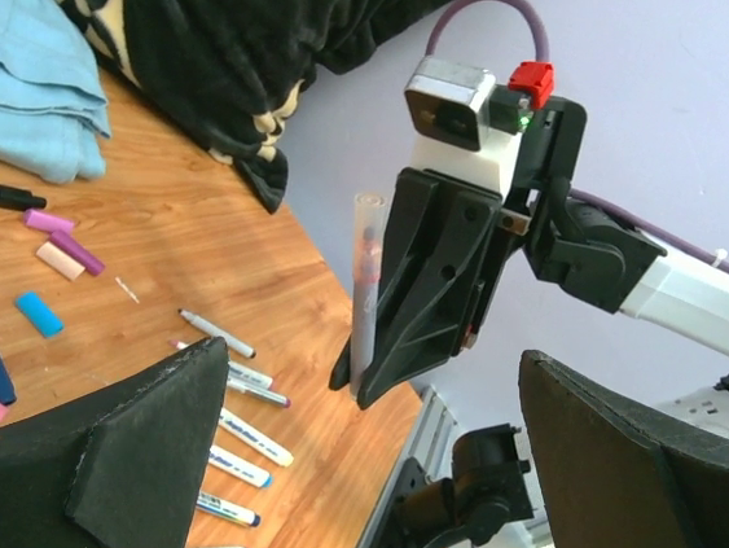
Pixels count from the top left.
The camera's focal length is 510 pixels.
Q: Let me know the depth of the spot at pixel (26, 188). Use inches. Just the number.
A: 15.0
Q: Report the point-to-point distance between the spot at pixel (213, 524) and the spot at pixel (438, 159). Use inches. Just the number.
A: 11.2
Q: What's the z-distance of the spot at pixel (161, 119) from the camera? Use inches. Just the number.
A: 23.8
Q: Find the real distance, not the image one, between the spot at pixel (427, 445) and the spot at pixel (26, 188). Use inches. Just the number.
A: 21.4
